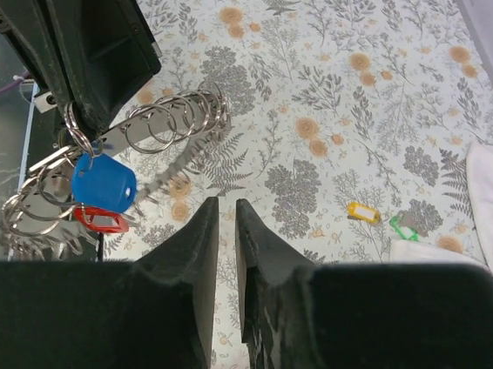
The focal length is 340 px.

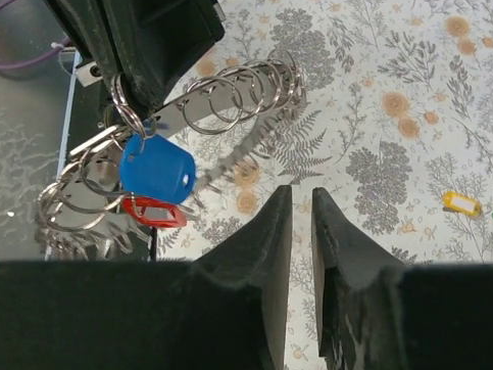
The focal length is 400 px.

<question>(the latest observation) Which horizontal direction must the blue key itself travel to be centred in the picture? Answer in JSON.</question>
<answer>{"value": "right"}</answer>
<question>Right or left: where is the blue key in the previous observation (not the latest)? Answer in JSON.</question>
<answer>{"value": "left"}</answer>
